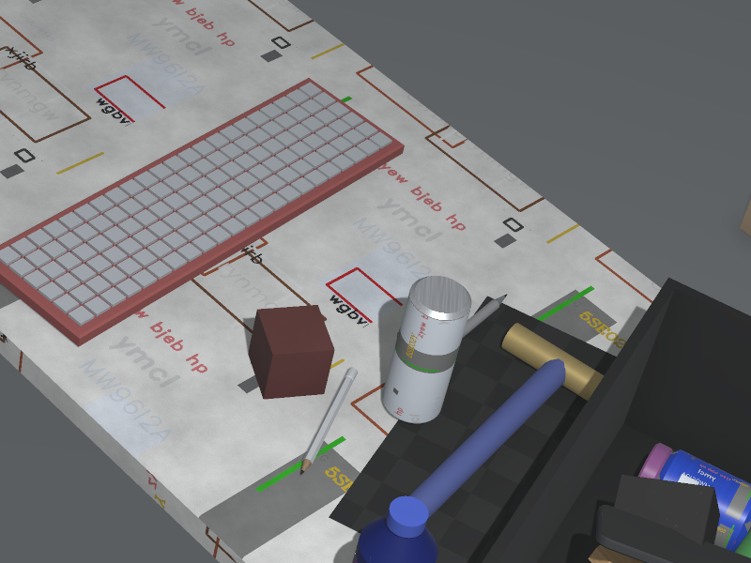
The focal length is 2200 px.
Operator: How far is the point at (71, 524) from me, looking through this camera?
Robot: I'd say 2.83 m.
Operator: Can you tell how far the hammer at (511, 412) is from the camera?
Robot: It's roughly 1.90 m from the lens.
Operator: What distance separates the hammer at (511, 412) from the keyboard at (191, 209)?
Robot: approx 0.36 m
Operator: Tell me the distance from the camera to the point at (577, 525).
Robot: Roughly 1.85 m.
